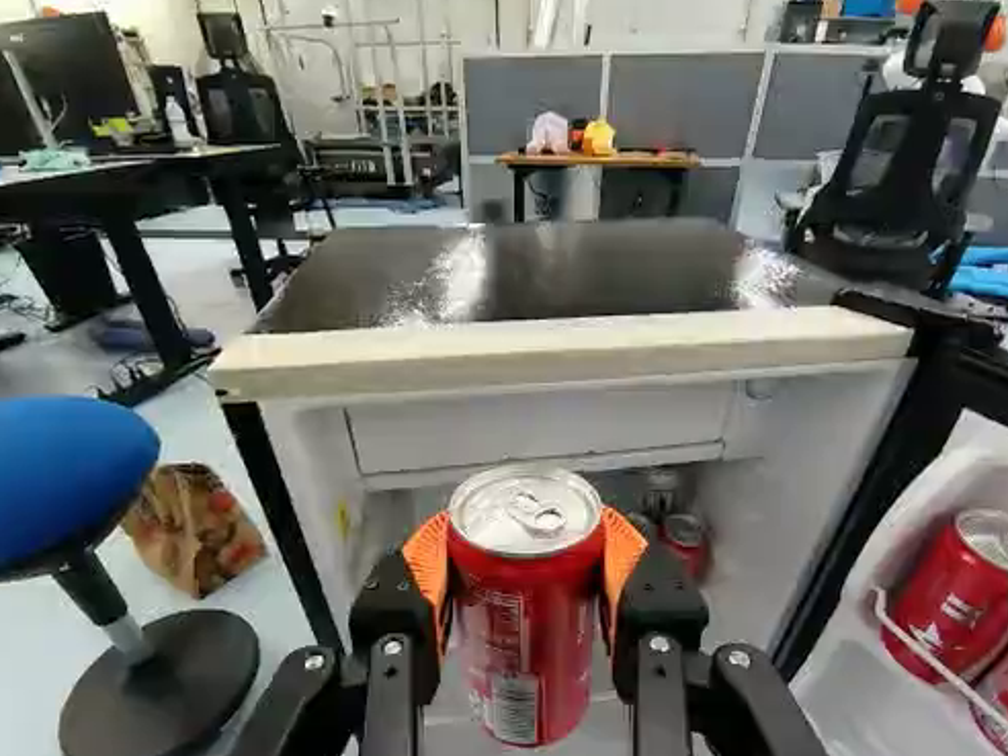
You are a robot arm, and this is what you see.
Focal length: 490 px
How much is the width of the smooth metal lid at pixel (517, 509)? A rough figure will do.
6 centimeters
What is the distance between the brown paper bag at pixel (189, 529) and the smooth metal lid at pixel (517, 509), measured point to point? A rough figure will do.
112 centimeters
Estimate the camera's range to the brown paper bag at pixel (189, 529). A rough figure will do.
104 centimeters
